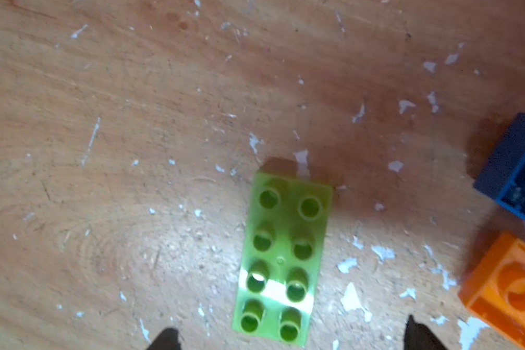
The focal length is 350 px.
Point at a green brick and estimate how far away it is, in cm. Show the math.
Position in the image: (289, 206)
Endpoints: (266, 337), (295, 179)
Span in pixels = √((295 − 266)² + (337 − 179)²) = 161 px
Real span ≈ 6.1 cm
Depth = focal length × real span / span in pixels = 350 × 6.1 / 161 = 13.3 cm
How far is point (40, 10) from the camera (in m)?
0.149
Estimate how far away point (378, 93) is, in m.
0.141
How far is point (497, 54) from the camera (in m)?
0.135
